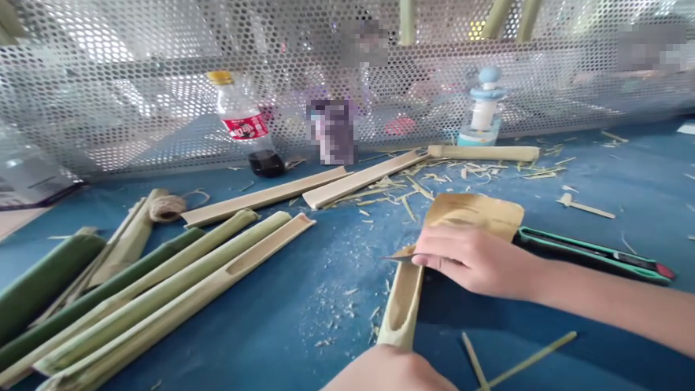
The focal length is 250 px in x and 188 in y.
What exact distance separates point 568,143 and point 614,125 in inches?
8.23

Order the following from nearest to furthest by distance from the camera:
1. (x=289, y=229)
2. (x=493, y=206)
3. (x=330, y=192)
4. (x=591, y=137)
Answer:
(x=493, y=206)
(x=289, y=229)
(x=330, y=192)
(x=591, y=137)

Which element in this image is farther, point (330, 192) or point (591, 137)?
point (591, 137)

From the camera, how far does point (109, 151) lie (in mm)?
598

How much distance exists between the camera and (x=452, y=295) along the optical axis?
0.250 meters

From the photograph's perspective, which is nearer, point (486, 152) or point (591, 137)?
point (486, 152)

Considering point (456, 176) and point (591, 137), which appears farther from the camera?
point (591, 137)

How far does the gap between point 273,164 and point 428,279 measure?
0.389 m

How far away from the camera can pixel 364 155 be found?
1.785 ft

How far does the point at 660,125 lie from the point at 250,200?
3.169 ft

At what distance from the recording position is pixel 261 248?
0.332m

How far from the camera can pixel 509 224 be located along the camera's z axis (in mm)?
284

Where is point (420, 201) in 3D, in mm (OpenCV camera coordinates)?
(118, 13, 392)

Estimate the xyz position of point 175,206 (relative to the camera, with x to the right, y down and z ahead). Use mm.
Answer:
(-258, 19, 422)

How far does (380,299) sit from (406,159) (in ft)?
1.119

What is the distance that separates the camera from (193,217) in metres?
0.411

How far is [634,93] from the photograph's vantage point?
69.7 centimetres

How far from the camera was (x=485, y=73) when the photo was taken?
406mm

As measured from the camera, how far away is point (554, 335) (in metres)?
0.204

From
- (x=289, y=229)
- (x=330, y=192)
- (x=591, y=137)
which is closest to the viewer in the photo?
(x=289, y=229)

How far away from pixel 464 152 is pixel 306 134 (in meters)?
0.323

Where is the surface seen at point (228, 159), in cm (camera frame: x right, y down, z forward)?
(-25.7, -10.7, 58.1)

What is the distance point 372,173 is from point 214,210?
0.844 feet
